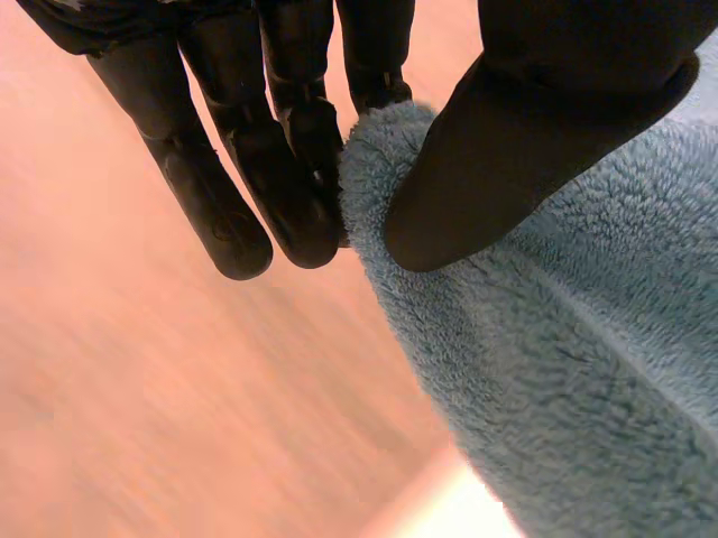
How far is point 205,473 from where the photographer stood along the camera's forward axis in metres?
0.537

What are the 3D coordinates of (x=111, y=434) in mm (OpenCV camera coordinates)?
(-288, 188, 507)

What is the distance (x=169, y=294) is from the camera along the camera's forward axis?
557 millimetres

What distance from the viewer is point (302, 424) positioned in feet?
1.934

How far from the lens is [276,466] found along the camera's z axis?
0.569m

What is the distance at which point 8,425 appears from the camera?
0.473 meters

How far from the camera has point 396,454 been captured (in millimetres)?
627

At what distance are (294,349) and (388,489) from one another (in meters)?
0.218

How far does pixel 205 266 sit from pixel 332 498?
0.352 meters

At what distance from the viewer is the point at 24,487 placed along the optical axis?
0.470 metres

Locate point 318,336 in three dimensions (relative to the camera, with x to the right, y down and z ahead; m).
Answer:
(-0.059, 0.090, 0.617)

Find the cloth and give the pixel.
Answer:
(582, 360)

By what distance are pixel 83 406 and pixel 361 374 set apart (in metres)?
0.346

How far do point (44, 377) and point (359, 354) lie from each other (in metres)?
0.383

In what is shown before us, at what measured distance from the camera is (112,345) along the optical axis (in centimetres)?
52.3
